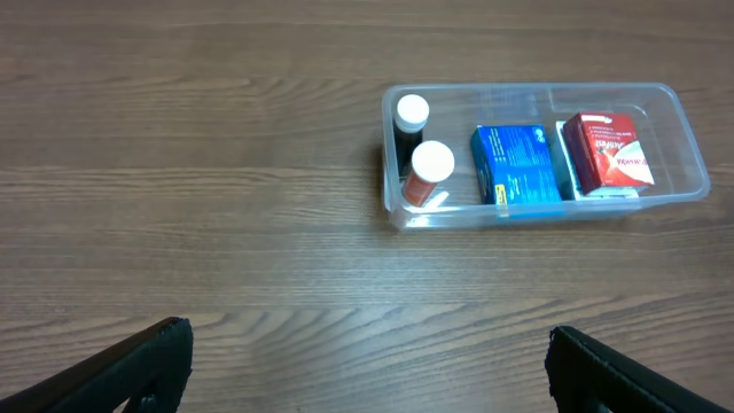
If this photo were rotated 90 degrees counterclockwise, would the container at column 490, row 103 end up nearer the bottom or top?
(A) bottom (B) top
B

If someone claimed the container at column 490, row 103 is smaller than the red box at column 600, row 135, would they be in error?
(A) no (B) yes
B

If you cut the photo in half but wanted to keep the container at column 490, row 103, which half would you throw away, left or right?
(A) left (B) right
A

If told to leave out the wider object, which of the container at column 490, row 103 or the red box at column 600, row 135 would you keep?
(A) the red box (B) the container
A

